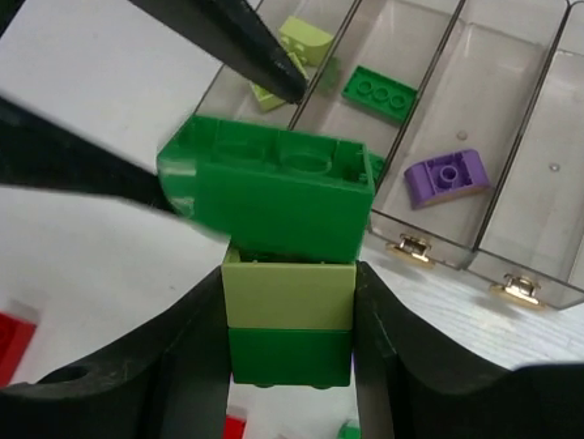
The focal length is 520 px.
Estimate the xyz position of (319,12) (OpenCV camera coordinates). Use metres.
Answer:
(0.027, -0.200, 0.493)

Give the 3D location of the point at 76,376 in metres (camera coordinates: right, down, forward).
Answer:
(-0.031, 0.022, 0.075)

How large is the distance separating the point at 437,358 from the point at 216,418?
0.056 meters

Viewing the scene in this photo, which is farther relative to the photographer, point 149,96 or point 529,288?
point 149,96

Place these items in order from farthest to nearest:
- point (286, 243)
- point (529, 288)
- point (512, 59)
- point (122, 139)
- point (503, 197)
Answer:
point (122, 139)
point (512, 59)
point (503, 197)
point (529, 288)
point (286, 243)

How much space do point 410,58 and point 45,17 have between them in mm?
383

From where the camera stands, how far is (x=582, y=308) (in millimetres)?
378

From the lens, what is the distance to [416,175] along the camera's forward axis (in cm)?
40.5

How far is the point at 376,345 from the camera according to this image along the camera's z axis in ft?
0.288

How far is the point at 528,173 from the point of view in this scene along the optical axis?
415 millimetres

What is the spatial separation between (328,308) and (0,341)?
387 mm

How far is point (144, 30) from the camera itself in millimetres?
520

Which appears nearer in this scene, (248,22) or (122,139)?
(248,22)

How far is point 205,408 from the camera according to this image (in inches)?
4.06

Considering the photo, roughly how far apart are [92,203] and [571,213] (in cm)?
40.8

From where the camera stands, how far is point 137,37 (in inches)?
20.39

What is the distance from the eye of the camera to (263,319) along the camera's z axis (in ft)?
0.433

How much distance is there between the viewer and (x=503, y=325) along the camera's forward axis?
38.4cm

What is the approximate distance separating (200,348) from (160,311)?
0.346 meters

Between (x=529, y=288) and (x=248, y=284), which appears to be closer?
(x=248, y=284)

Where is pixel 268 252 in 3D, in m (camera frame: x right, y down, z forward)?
(-0.006, 0.008, 0.125)

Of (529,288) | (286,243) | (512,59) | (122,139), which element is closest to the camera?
(286,243)

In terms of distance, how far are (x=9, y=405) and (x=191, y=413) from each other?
0.173ft
